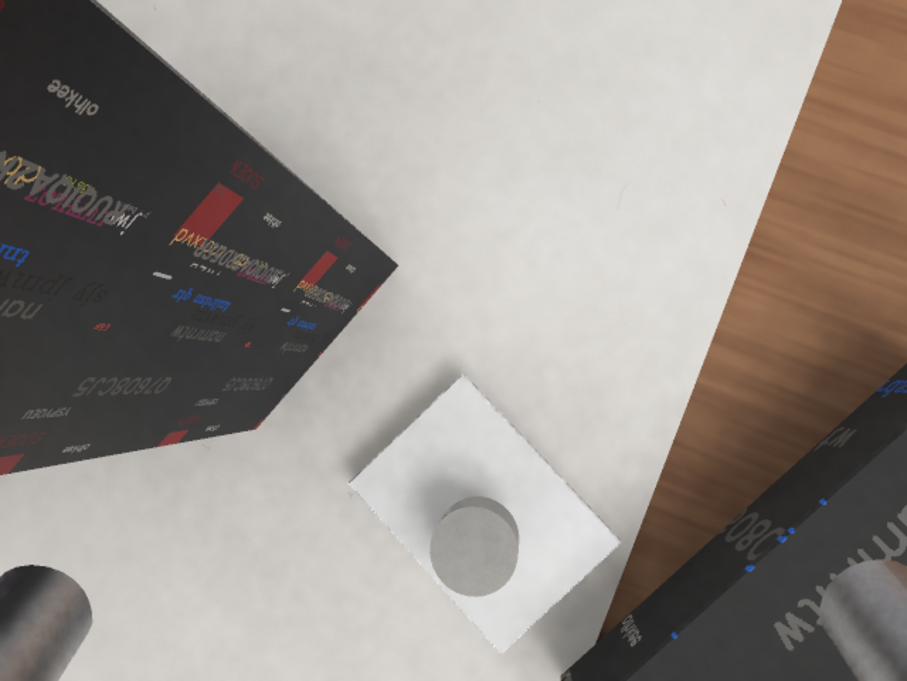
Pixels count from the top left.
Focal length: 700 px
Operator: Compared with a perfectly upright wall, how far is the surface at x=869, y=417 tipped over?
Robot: 0°
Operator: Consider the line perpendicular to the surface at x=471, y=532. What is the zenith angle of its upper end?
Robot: 0°
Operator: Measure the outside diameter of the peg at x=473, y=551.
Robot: 0.024 metres
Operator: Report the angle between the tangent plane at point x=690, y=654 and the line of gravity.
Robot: 90°
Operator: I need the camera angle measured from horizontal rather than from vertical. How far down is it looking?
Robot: 83°
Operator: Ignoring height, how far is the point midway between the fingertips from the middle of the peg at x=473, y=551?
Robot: 0.015 metres
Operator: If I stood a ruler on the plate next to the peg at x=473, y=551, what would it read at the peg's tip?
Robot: 0.016 metres
